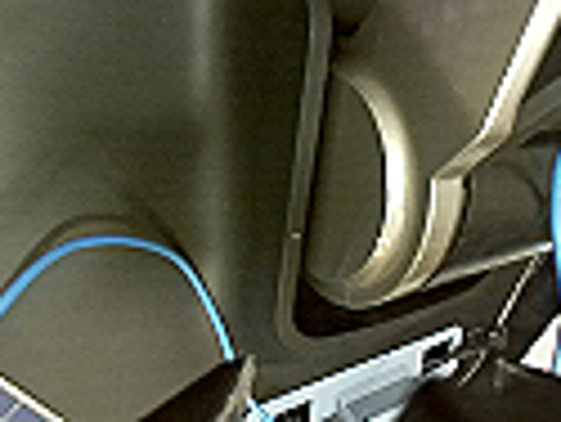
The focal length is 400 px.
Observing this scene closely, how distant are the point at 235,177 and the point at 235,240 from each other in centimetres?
3.2

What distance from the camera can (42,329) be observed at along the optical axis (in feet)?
0.578

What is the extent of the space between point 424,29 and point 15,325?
0.198 metres

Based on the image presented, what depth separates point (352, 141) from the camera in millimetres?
166

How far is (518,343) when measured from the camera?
86.4 centimetres

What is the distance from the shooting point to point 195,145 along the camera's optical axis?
7.37 inches

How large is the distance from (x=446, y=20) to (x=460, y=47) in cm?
1.1

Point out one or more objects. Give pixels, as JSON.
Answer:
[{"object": "blue cable", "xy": [150, 244]}]

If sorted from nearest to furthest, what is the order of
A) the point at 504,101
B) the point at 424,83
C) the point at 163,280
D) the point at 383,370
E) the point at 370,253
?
1. the point at 504,101
2. the point at 424,83
3. the point at 370,253
4. the point at 163,280
5. the point at 383,370

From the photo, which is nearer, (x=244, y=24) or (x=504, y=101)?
(x=504, y=101)

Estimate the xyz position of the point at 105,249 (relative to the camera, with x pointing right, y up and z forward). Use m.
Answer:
(-0.077, -0.017, 0.180)

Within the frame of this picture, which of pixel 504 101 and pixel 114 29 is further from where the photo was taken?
pixel 114 29

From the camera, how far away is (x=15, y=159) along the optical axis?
15.7 centimetres

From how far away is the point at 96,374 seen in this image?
194 millimetres

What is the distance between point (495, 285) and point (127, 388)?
0.335 metres

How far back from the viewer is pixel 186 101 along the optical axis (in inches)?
7.13

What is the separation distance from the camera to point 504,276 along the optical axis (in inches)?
14.94

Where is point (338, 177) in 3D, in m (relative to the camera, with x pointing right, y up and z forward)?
(0.026, 0.015, 0.177)
